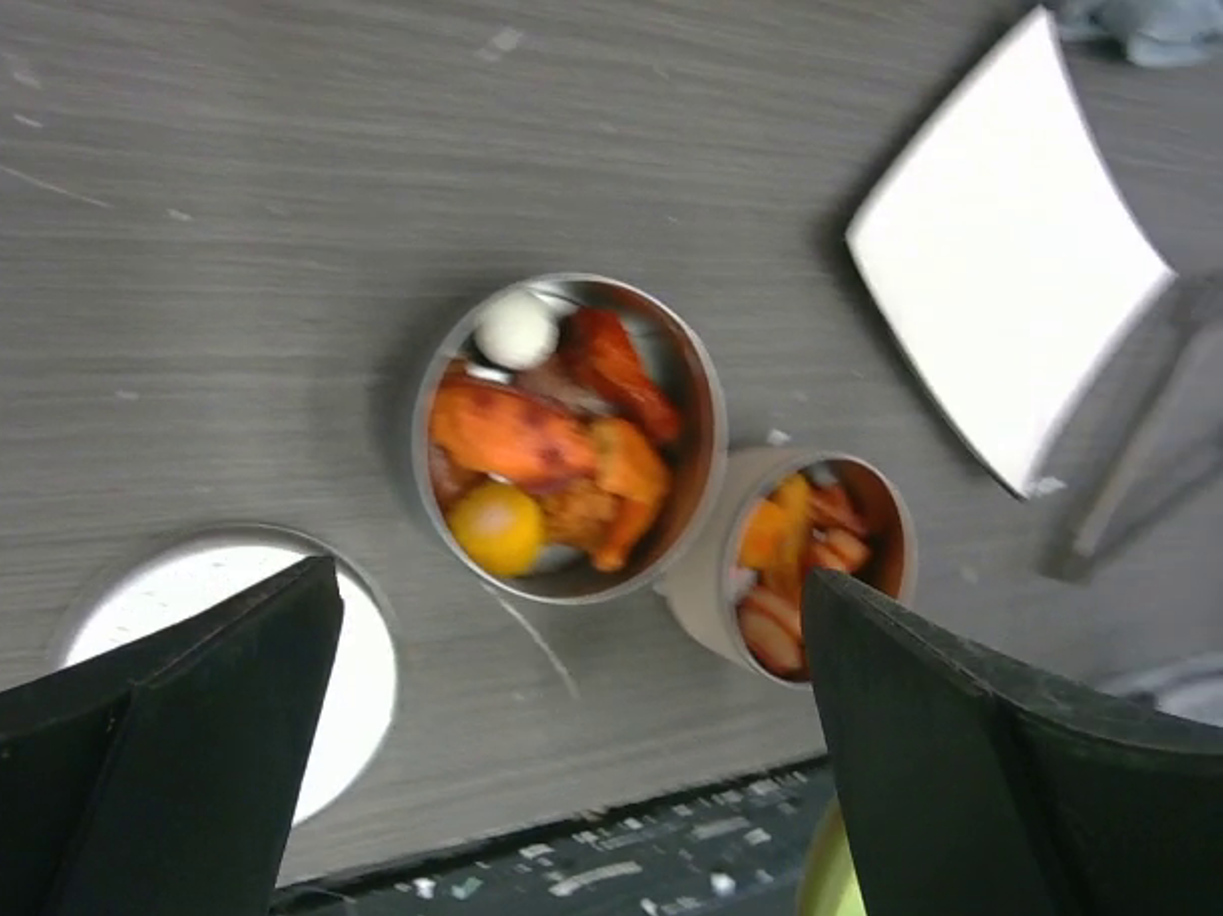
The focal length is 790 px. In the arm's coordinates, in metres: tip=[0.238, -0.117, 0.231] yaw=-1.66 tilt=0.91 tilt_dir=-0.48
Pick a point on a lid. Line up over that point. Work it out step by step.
Lid: pixel (207, 567)
Going straight down, the gripper lands at: (354, 495)
Offset right in the picture ≈ -0.060 m
Offset up in the picture ≈ -0.026 m
Picture right, in the arm's axes = (cos(yaw), sin(yaw)) = (cos(-1.66), sin(-1.66)) = (-0.089, -0.996)
Picture up, in the arm's axes = (-sin(yaw), cos(yaw)) = (0.996, -0.089)
Move = offset right * picture right + offset up * picture up = -0.060 * (-0.089, -0.996) + (-0.026) * (0.996, -0.089) = (-0.021, 0.062) m
New position = tip + move = (0.238, -0.117) + (-0.021, 0.062) = (0.217, -0.055) m
Length of the move = sqrt((-0.021)^2 + 0.062^2) = 0.065 m
Lined up before the move (within 0.02 m)? 0.065 >= 0.02, so no
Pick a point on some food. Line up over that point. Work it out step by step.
Food: pixel (497, 521)
Going straight down, the gripper lands at: (354, 495)
Offset right in the picture ≈ 0.050 m
Offset up in the picture ≈ -0.009 m
Picture right, in the arm's axes = (cos(yaw), sin(yaw)) = (cos(-1.66), sin(-1.66)) = (-0.089, -0.996)
Picture up, in the arm's axes = (-sin(yaw), cos(yaw)) = (0.996, -0.089)
Move = offset right * picture right + offset up * picture up = 0.050 * (-0.089, -0.996) + (-0.009) * (0.996, -0.089) = (-0.013, -0.049) m
New position = tip + move = (0.238, -0.117) + (-0.013, -0.049) = (0.225, -0.166) m
Length of the move = sqrt((-0.013)^2 + (-0.049)^2) = 0.051 m
Lined up before the move (within 0.02 m)? 0.051 >= 0.02, so no
